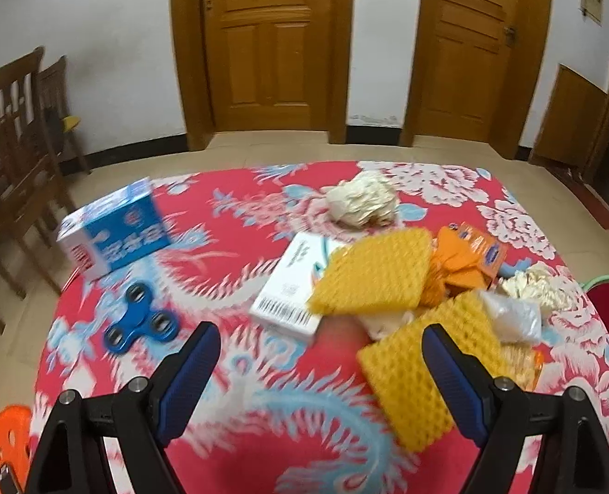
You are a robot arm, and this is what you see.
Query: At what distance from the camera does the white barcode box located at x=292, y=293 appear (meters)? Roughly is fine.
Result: Depth: 0.20m.
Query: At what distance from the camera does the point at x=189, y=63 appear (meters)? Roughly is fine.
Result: Depth: 1.31m.
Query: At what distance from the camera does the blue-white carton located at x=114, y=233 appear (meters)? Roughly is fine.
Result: Depth: 0.23m.
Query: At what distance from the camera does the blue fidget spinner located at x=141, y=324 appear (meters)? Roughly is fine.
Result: Depth: 0.20m.
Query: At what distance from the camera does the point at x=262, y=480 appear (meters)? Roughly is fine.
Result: Depth: 0.13m.
